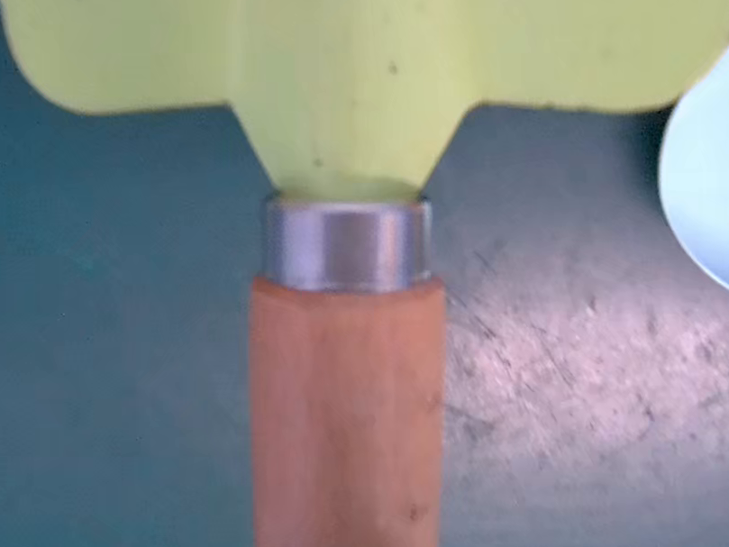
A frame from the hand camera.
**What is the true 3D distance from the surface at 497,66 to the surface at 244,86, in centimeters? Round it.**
3

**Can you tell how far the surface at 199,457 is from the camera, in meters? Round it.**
0.21

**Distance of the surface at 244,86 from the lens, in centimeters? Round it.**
6

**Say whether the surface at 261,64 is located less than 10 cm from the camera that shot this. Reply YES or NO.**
YES

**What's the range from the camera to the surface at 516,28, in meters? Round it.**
0.06

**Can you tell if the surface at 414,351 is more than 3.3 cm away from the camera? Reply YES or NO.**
YES

